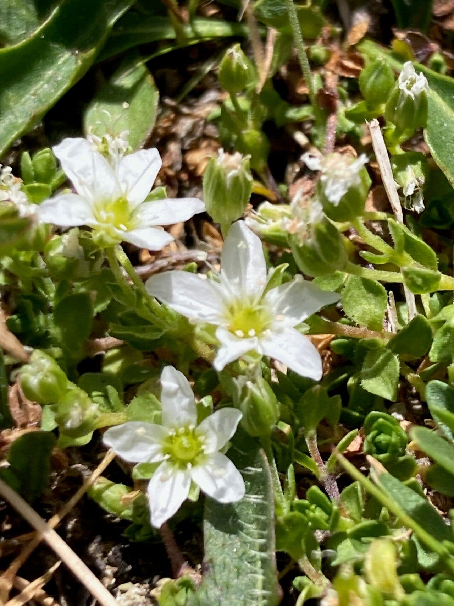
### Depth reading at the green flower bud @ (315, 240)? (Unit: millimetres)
60 millimeters.

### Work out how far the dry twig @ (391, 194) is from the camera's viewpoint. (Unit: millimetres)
74 millimeters.

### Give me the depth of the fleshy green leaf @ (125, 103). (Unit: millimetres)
79 millimeters.

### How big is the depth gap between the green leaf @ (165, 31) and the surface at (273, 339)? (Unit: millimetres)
22 millimeters.

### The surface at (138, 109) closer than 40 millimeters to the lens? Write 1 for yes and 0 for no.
0

